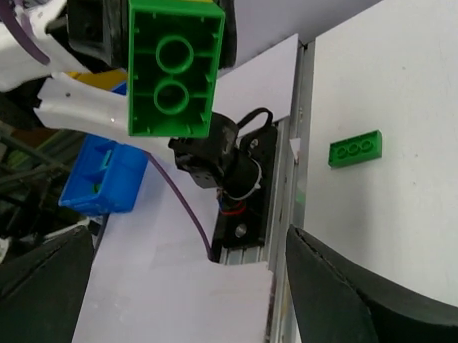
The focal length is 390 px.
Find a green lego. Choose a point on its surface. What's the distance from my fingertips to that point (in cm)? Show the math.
Where the fingertips would meet: at (189, 233), depth ≈ 14.9 cm
Green lego: at (176, 36), depth ≈ 13.0 cm
Forward = object depth - fingertip depth = 13.0 - 14.9 = -1.9 cm
Right of the fingertips ≈ -0.4 cm
Down from the fingertips ≈ -6.7 cm
Distance = √(forward² + right² + down²) = √((-1.9)² + (-0.4)² + (-6.7)²) = 7.0 cm
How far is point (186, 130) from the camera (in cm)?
15.3
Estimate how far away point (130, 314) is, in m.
0.664
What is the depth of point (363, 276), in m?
0.094
